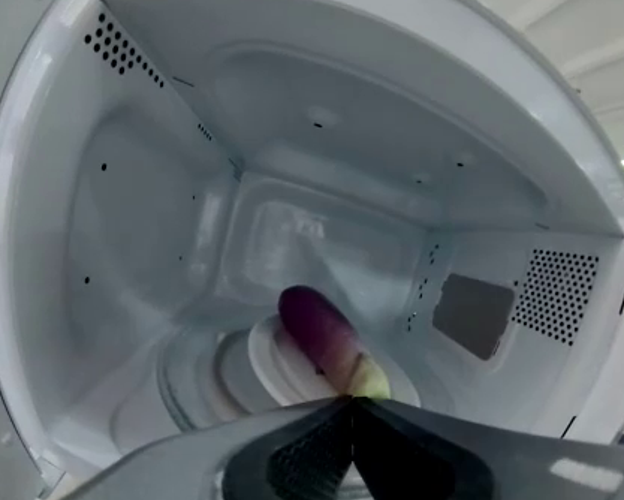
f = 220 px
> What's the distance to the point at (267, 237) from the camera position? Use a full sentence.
The camera's distance to the point at (267, 237) comes out to 0.323 m.
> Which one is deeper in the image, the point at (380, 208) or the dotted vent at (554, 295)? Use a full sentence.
Of the dotted vent at (554, 295) and the point at (380, 208), the more distant from the viewpoint is the point at (380, 208).
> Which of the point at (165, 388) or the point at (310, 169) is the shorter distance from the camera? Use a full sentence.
From the camera's viewpoint, the closer of the point at (165, 388) and the point at (310, 169) is the point at (165, 388).
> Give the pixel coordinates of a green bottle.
No green bottle in view, so I can't say.
